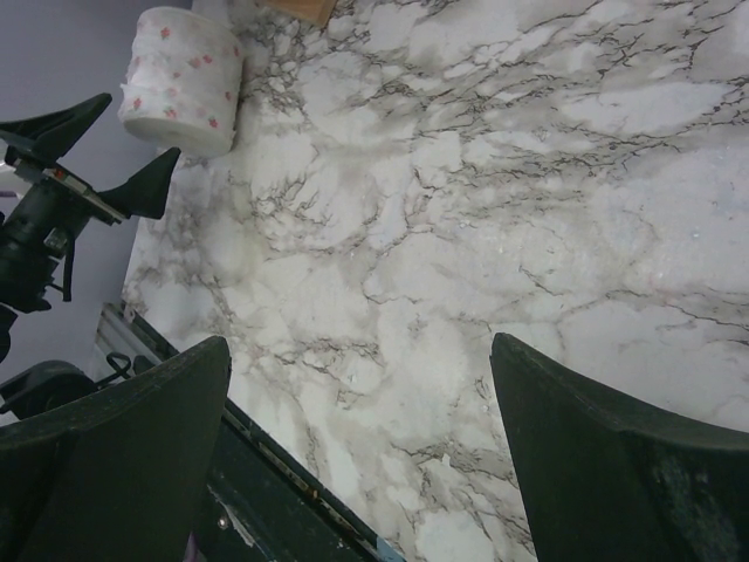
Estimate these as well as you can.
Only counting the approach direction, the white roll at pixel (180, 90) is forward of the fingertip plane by 14.3in.
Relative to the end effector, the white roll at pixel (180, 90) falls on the left.
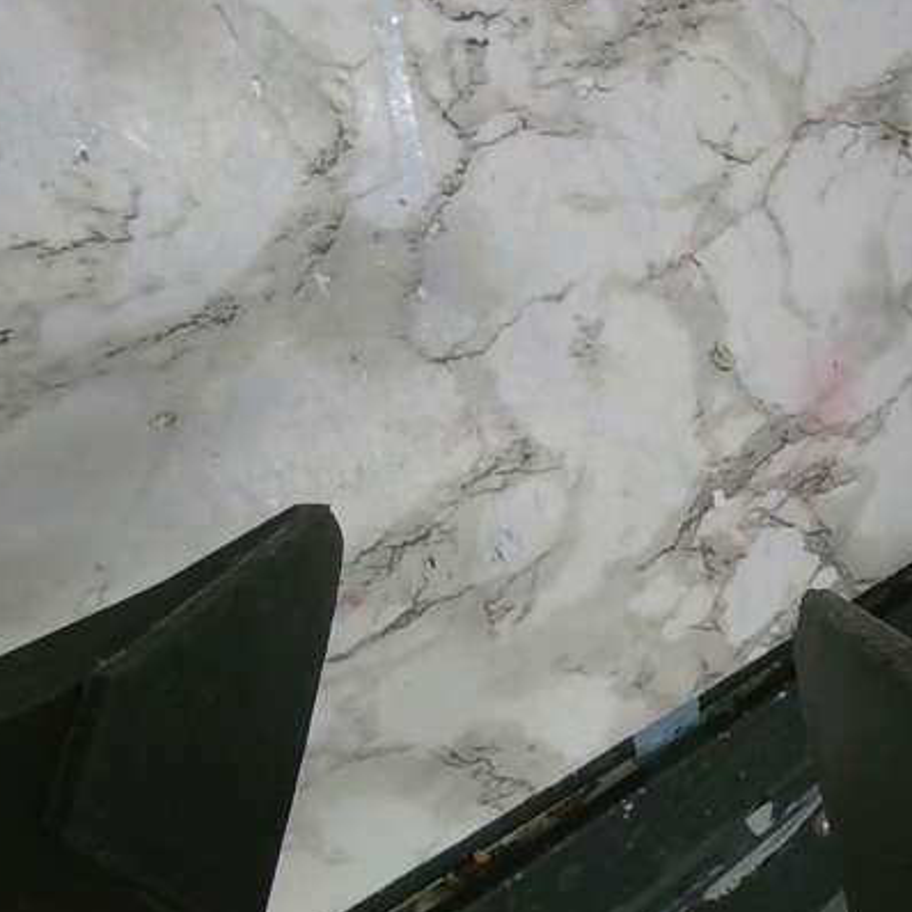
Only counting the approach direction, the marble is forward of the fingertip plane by 6.5in.
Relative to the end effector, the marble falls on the right.
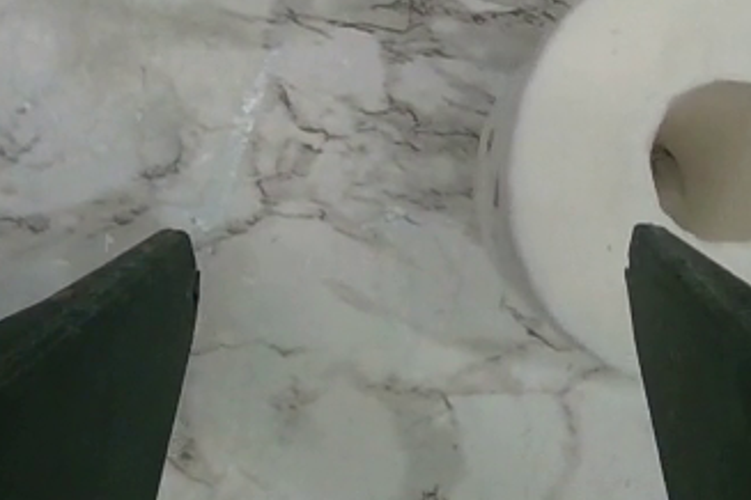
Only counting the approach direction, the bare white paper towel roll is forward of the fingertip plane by 2.7in.
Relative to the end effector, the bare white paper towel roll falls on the right.
